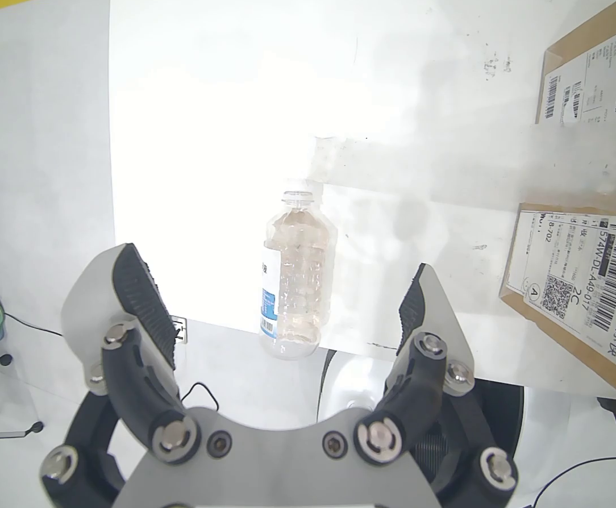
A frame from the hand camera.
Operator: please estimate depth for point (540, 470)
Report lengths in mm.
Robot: ~652 millimetres.
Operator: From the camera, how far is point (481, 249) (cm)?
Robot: ~28.6 centimetres.
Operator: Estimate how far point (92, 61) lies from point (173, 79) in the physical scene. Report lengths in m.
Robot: ~0.993 metres.
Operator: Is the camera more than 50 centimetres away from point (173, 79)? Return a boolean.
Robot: False
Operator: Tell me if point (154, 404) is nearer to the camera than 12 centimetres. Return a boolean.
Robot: True
